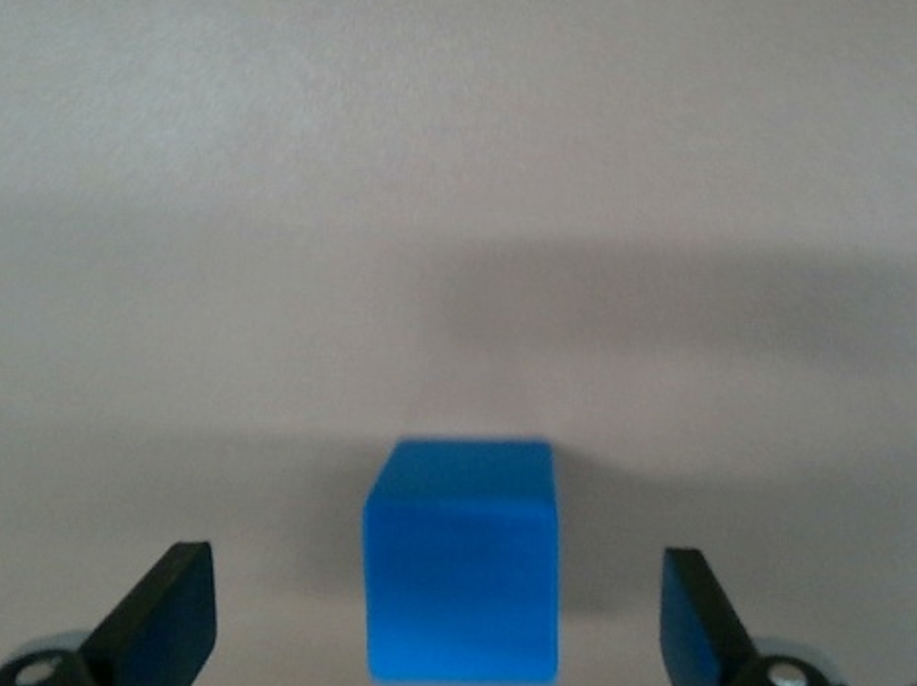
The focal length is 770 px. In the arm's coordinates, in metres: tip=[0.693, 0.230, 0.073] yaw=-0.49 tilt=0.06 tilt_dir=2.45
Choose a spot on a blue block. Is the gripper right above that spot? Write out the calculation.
Blue block: pixel (462, 590)
Going straight down, the gripper lands at: (457, 519)
Error right in the image ≈ 0.001 m
Error up in the image ≈ -0.019 m
Image right, in the arm's axes = (cos(yaw), sin(yaw)) = (cos(-0.49), sin(-0.49)) = (0.882, -0.471)
Image up, in the arm's axes = (-sin(yaw), cos(yaw)) = (0.471, 0.882)
Move = error right · image right + error up · image up = 0.001 · (0.882, -0.471) + (-0.019) · (0.471, 0.882) = (-0.008, -0.017) m
Target = tip + move = (0.693, 0.230) + (-0.008, -0.017) = (0.685, 0.213) m
Distance to move = √((-0.008)² + (-0.017)²) = 0.019 m
Lined up (within 0.02 m)? 0.019 < 0.02, so yes
